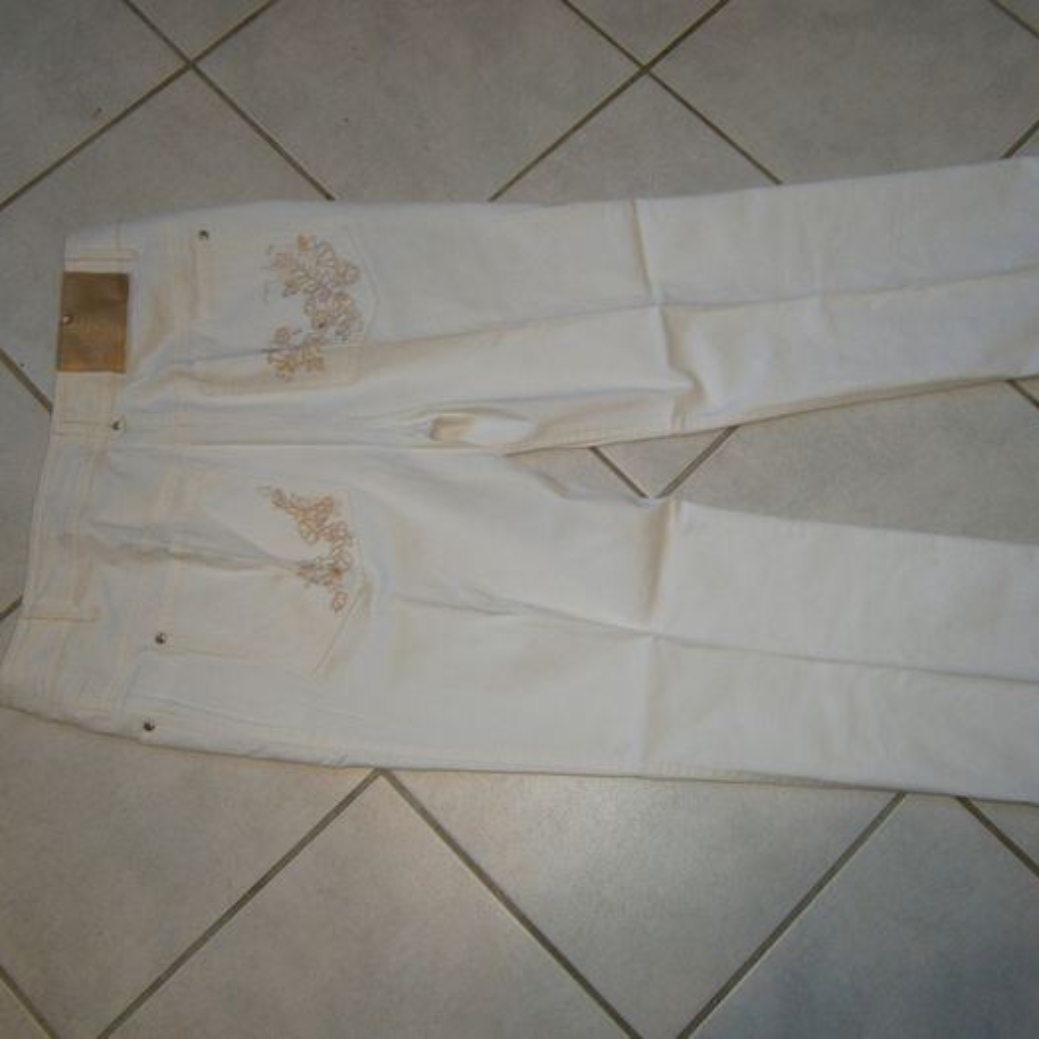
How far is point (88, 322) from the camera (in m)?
0.906
